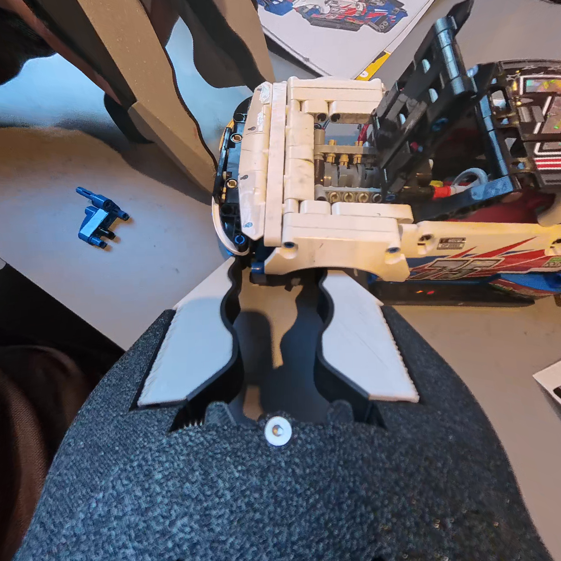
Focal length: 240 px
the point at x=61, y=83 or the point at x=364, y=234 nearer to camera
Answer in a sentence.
The point at x=364, y=234 is the nearer one.
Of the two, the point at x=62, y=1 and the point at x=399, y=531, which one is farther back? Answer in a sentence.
The point at x=62, y=1 is deeper.
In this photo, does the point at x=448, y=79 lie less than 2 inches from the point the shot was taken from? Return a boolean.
False
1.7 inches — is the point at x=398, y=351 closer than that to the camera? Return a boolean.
False
